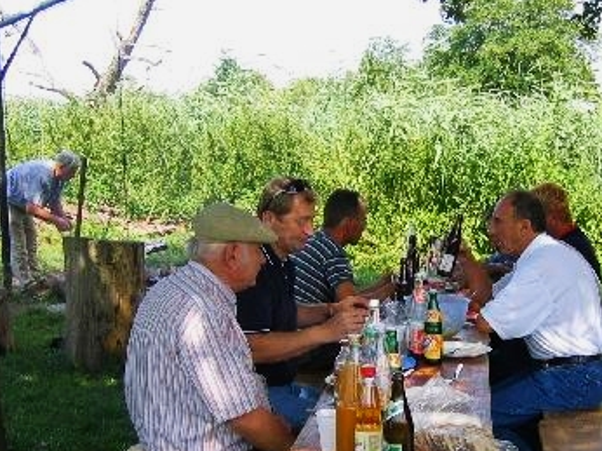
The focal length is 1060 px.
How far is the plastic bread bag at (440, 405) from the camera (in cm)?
363.5
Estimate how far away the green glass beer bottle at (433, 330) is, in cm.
442.6
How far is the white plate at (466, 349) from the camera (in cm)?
464.1
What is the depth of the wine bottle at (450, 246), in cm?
630.9
